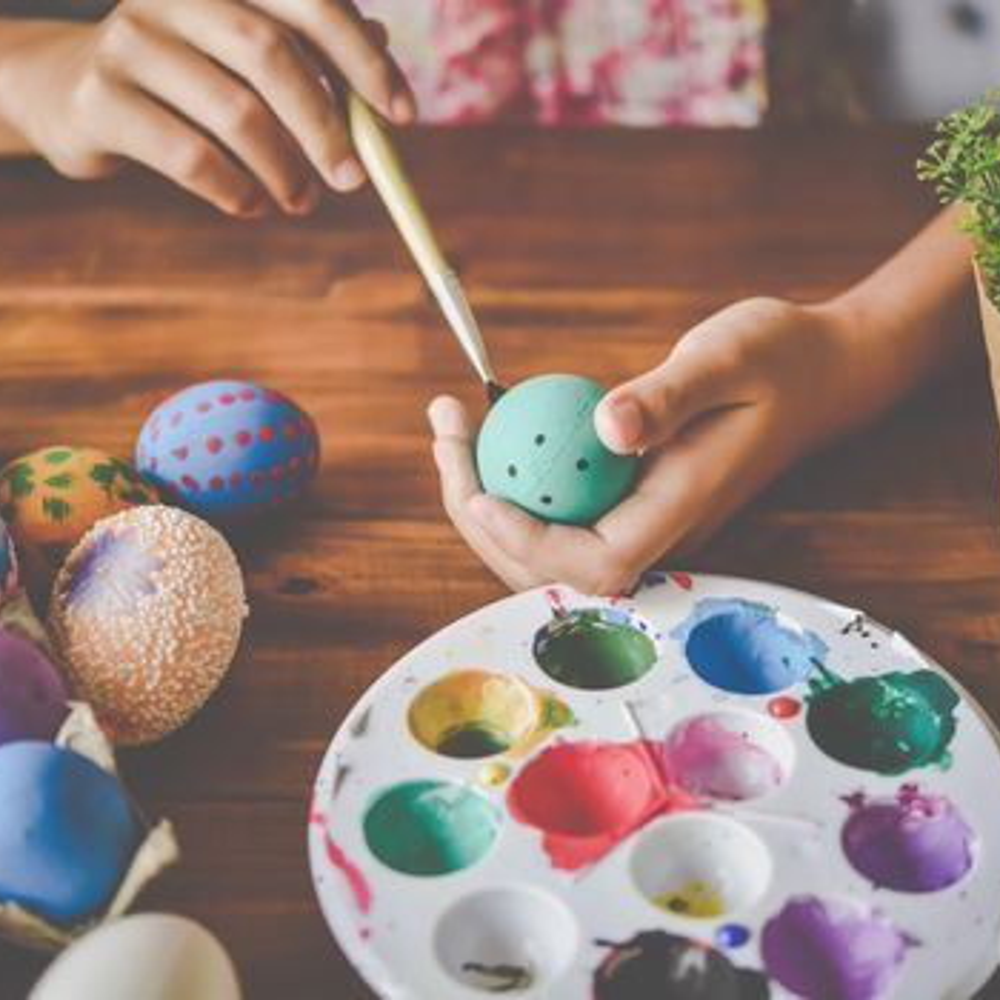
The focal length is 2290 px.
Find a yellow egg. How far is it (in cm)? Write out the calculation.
Position in the image: (64, 498)
Opposite edges: (1, 515), (144, 478)
Apparent span = √((144 - 1)² + (515 - 478)²) = 148 px
Physical span ≈ 4.1 cm
Depth = focal length · physical span / apparent span = 2290 · 4.1 / 148 = 63.4 cm
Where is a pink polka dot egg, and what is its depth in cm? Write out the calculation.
Position in the image: (230, 450)
Opposite edges: (138, 444), (318, 455)
Apparent span = √((318 - 138)² + (455 - 444)²) = 180 px
Physical span ≈ 5.2 cm
Depth = focal length · physical span / apparent span = 2290 · 5.2 / 180 = 66.2 cm
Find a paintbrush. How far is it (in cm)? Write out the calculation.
Position in the image: (418, 235)
Opposite edges: (350, 90), (498, 398)
Apparent span = √((498 - 350)² + (398 - 90)²) = 342 px
Physical span ≈ 10.7 cm
Depth = focal length · physical span / apparent span = 2290 · 10.7 / 342 = 71.6 cm
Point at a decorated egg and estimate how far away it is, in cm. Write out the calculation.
Position in the image: (147, 618)
Opposite edges: (130, 741), (164, 507)
Apparent span = √((164 - 130)² + (741 - 507)²) = 236 px
Physical span ≈ 6.1 cm
Depth = focal length · physical span / apparent span = 2290 · 6.1 / 236 = 59.2 cm
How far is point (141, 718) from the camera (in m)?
0.590
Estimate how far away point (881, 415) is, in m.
0.714
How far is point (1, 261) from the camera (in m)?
0.795
